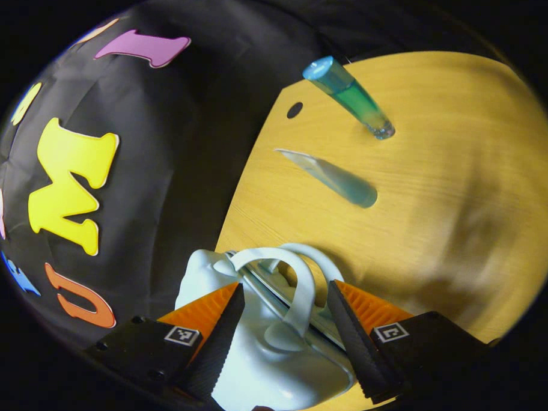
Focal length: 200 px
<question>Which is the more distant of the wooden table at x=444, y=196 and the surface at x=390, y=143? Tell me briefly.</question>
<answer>I think the surface at x=390, y=143.</answer>
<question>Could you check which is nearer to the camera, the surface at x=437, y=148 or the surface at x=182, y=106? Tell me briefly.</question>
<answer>Should be the surface at x=437, y=148.</answer>
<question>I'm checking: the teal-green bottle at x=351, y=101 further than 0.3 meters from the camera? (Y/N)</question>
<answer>N.</answer>
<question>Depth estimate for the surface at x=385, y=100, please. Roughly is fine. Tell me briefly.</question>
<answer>0.23 meters or so.</answer>
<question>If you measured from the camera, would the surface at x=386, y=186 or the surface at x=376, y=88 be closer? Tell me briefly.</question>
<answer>The surface at x=386, y=186, it seems.</answer>
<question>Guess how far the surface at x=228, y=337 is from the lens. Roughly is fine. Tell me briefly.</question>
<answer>Maybe 0.09 meters.</answer>
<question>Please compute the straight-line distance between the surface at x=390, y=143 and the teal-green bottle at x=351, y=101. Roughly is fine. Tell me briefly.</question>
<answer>roughly 0.10 meters</answer>
